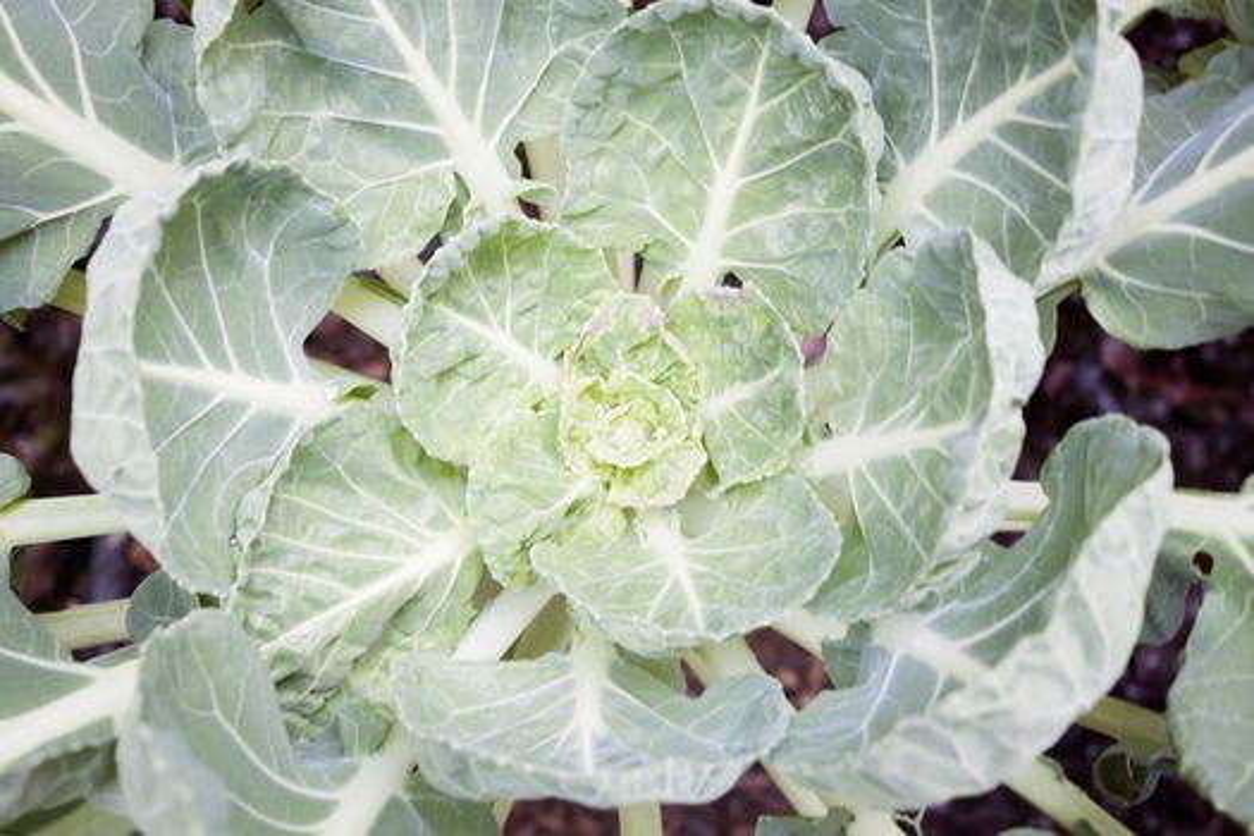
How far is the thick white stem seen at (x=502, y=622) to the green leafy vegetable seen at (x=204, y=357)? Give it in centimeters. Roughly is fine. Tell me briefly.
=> Roughly 15 cm in a straight line.
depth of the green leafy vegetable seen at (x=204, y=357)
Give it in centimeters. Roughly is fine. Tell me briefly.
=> Maybe 75 cm.
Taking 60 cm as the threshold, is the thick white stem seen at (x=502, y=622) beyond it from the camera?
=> yep
